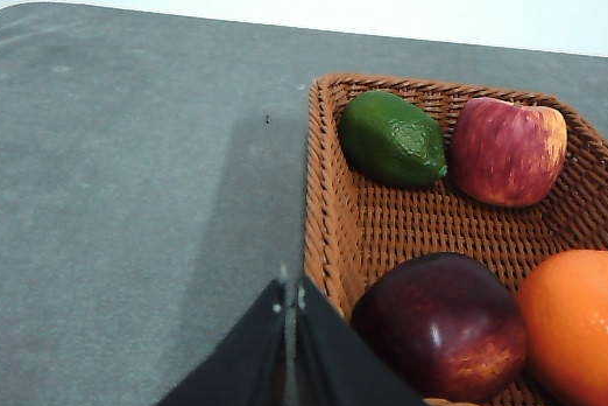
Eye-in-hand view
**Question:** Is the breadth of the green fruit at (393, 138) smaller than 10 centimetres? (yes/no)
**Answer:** yes

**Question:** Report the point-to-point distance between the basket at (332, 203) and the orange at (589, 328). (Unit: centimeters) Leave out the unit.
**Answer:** 11.7

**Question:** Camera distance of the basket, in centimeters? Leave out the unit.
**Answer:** 25.6

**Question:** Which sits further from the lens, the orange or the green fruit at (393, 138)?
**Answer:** green fruit

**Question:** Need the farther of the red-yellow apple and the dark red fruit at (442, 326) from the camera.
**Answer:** red-yellow apple

